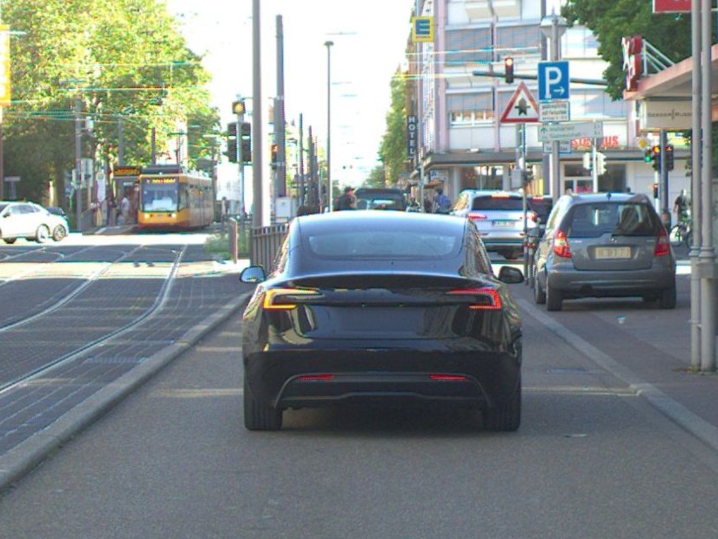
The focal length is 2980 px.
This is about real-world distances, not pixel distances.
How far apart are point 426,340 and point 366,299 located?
0.45 metres

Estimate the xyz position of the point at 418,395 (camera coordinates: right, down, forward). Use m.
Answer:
(0.37, 0.78, 18.66)

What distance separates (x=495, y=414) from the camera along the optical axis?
18.8 m

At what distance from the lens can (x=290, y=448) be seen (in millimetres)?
18018

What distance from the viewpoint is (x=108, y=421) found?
64.5 feet

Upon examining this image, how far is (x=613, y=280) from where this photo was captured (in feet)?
132

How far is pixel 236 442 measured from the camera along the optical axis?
18.6 m

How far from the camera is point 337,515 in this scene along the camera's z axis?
14202 mm

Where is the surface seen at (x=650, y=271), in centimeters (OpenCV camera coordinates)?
(391, 2, 3989)

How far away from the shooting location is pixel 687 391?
23.2 m

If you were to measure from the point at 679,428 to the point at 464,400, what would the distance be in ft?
6.01

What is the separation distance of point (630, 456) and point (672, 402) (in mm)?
4694

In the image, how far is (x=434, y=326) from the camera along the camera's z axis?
18.7 m

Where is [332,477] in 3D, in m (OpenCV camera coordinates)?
(-0.15, 1.12, 16.20)

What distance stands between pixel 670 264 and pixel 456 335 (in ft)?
70.9

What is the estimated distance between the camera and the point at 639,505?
14.8 meters
